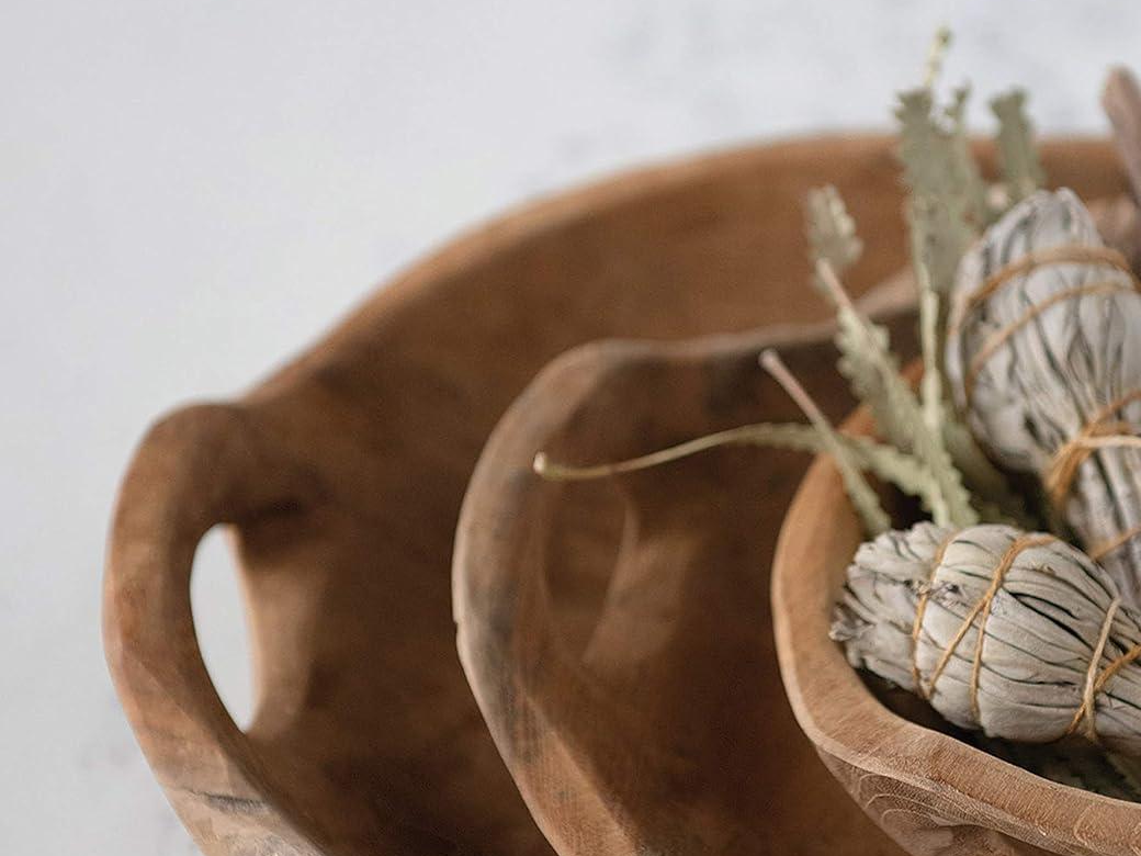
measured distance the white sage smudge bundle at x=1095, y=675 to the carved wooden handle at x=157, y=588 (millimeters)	157
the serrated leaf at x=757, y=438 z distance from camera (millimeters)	483
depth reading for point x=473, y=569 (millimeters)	468
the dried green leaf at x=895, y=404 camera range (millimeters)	482
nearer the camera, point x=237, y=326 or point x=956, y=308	point x=956, y=308
